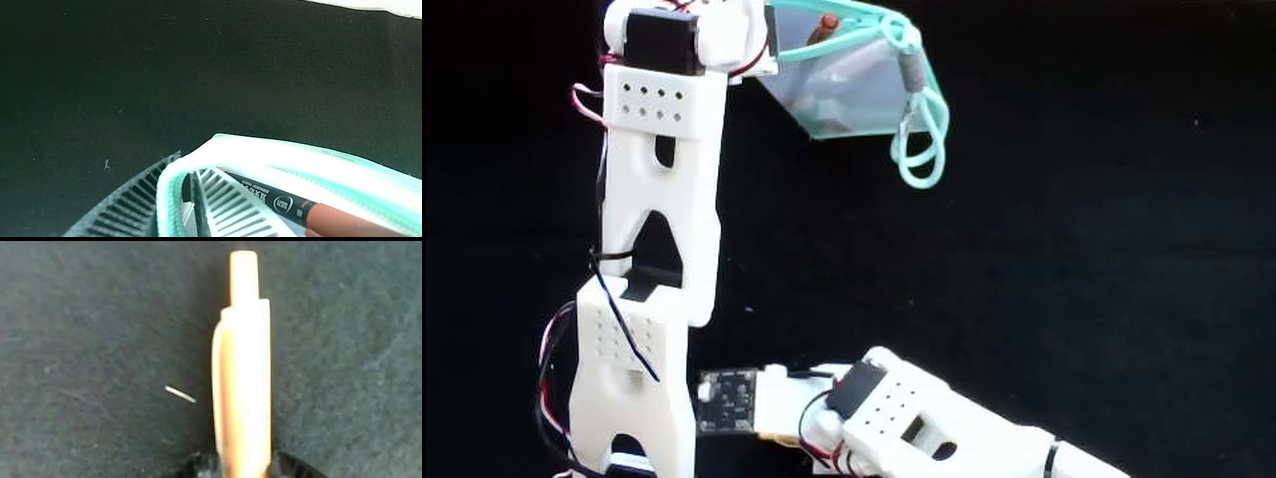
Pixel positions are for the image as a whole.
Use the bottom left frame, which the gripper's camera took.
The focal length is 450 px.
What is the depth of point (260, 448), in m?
0.11
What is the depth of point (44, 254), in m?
0.10
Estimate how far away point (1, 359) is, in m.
0.11
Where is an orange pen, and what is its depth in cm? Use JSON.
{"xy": [243, 372], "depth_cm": 10.3}
